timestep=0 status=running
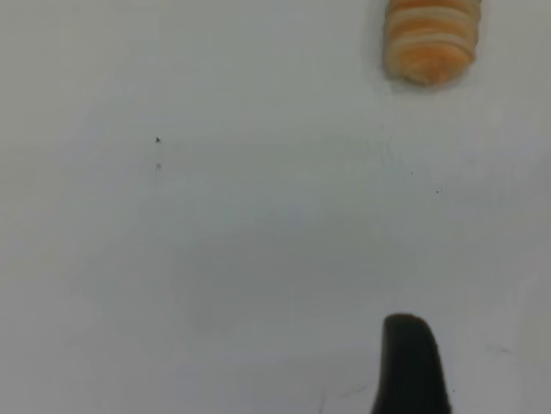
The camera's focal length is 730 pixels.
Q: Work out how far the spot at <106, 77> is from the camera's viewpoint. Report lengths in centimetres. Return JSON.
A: {"estimate_cm": 53.5}
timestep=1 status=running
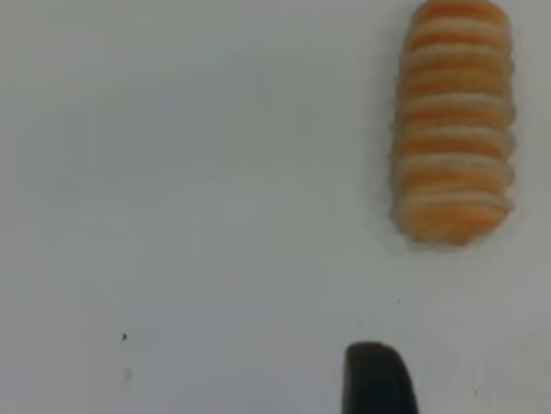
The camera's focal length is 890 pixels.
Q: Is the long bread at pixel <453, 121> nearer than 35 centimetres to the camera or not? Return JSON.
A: {"estimate": false}
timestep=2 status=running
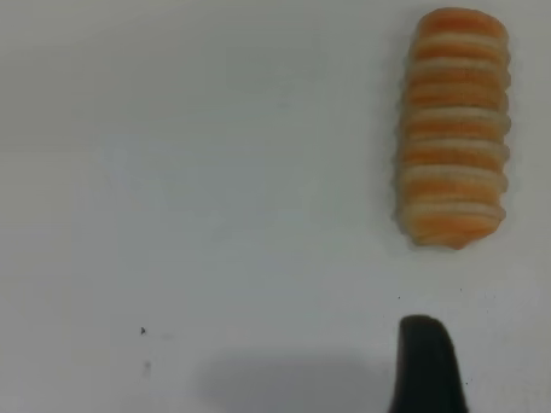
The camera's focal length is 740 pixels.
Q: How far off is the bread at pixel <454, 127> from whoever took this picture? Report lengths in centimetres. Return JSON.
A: {"estimate_cm": 42.4}
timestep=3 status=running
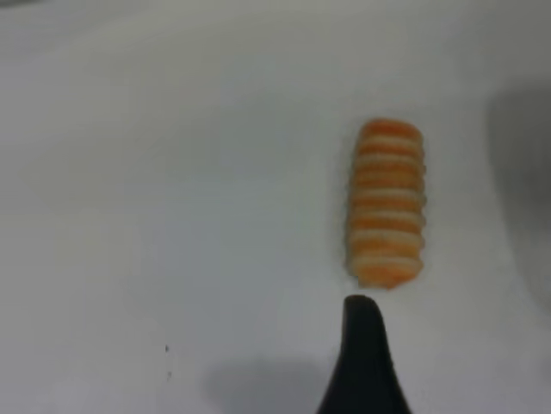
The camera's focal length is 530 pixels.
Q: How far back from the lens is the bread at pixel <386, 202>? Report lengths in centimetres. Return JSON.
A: {"estimate_cm": 43.7}
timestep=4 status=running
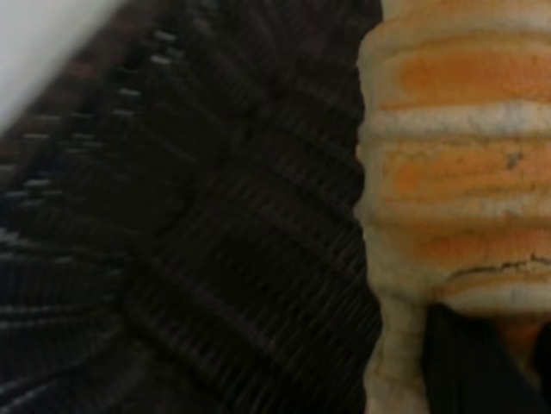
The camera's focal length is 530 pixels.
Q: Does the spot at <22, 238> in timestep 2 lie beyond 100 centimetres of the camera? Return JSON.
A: {"estimate": false}
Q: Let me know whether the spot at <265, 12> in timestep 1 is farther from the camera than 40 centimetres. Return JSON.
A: {"estimate": true}
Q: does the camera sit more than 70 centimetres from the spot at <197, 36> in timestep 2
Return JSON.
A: {"estimate": false}
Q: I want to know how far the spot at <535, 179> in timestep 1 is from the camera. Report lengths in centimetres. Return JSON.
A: {"estimate_cm": 51.6}
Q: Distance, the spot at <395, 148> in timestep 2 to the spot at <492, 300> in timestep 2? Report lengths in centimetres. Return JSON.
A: {"estimate_cm": 11.1}
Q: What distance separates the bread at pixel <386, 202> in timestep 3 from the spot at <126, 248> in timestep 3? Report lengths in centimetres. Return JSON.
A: {"estimate_cm": 23.3}
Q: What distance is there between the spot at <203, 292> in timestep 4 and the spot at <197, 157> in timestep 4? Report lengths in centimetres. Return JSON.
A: {"estimate_cm": 6.9}
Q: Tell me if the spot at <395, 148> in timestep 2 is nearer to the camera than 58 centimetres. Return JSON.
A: {"estimate": true}
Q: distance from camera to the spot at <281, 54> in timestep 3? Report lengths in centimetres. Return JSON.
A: {"estimate_cm": 52.9}
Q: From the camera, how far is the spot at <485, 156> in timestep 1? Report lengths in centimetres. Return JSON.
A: {"estimate_cm": 48.1}
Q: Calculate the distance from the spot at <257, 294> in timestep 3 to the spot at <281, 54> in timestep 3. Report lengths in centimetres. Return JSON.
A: {"estimate_cm": 24.2}
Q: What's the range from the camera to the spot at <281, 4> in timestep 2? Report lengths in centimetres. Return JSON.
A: {"estimate_cm": 49.4}
